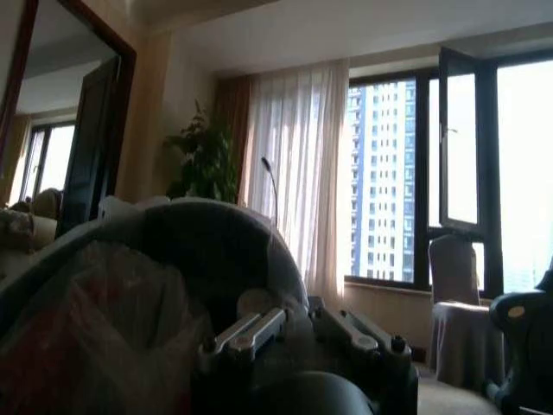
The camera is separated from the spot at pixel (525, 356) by 1.64 m.
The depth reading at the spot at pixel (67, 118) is 3.36 m.
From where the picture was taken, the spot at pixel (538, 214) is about 2.52 m away.
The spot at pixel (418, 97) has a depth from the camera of 3.09 m.
